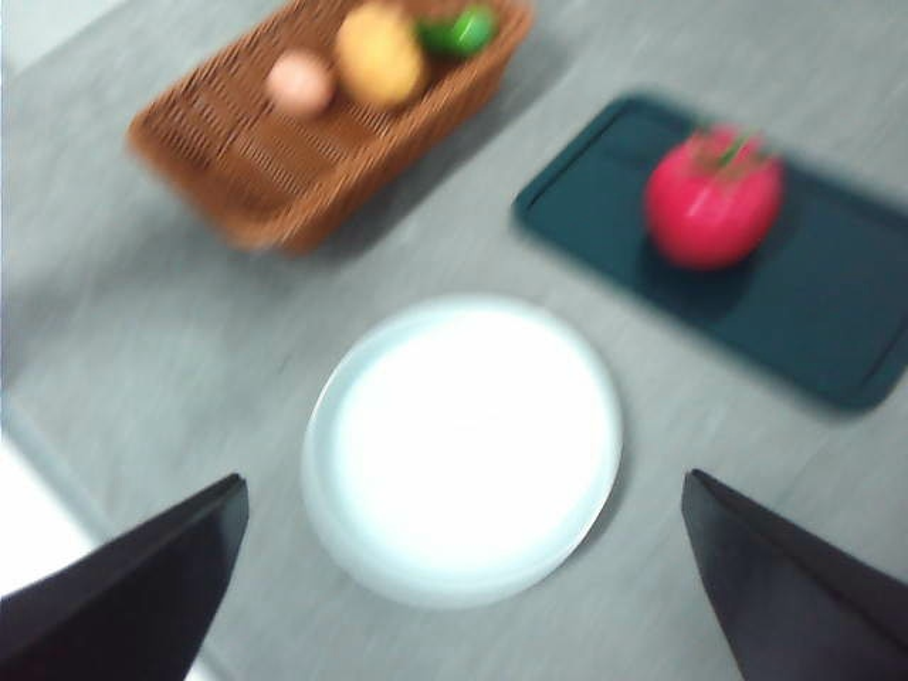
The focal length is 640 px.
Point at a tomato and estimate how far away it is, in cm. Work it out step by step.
Pixel: (712, 196)
Edges: (667, 153), (758, 245)
Size in pixels = sqrt((758 - 667)**2 + (245 - 153)**2) = 129 px
Real size ~ 7.8 cm
Depth = focal length * real size / size in pixels = 640 * 7.8 / 129 = 38.7 cm
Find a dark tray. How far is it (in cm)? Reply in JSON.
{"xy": [837, 327], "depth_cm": 38.9}
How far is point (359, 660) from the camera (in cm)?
34.5
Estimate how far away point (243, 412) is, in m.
0.429
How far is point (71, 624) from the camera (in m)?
0.076
